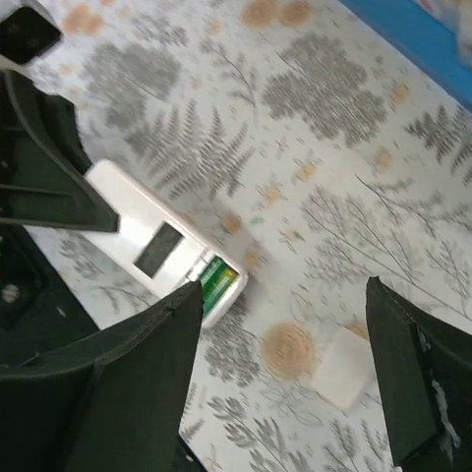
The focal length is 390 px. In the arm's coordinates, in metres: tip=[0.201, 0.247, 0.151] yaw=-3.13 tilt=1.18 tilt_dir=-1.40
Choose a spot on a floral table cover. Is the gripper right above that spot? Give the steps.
Floral table cover: pixel (270, 117)
Where the gripper would land: (355, 318)
Offset right in the picture ≈ -0.068 m
Offset up in the picture ≈ 0.179 m
Picture right, in the arm's axes = (cos(yaw), sin(yaw)) = (cos(-3.13), sin(-3.13)) = (-1.000, -0.012)
Picture up, in the arm's axes = (-sin(yaw), cos(yaw)) = (0.012, -1.000)
Move = offset right * picture right + offset up * picture up = -0.068 * (-1.000, -0.012) + 0.179 * (0.012, -1.000) = (0.070, -0.178) m
Goal = tip + move = (0.201, 0.247) + (0.070, -0.178) = (0.271, 0.069) m
Distance to move = sqrt(0.070^2 + (-0.178)^2) = 0.191 m
Lined up (within 0.02 m)? 0.191 >= 0.02, so no
